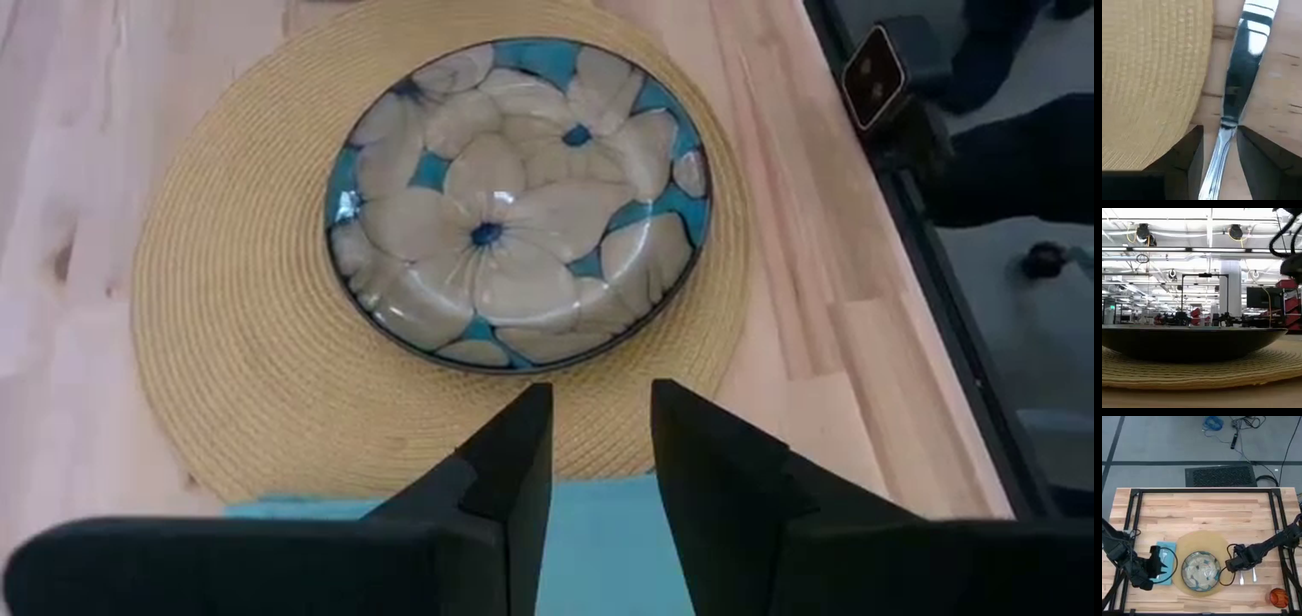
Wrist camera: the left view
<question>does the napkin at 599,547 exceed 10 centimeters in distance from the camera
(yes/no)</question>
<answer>yes</answer>
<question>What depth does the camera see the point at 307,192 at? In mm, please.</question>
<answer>347 millimeters</answer>
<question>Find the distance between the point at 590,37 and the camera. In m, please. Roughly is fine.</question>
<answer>0.37 meters</answer>
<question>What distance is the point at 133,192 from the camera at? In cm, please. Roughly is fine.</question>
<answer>36 centimeters</answer>
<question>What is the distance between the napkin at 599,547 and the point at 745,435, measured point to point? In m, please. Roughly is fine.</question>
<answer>0.19 meters</answer>
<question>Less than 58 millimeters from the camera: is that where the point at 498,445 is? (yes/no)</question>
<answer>no</answer>
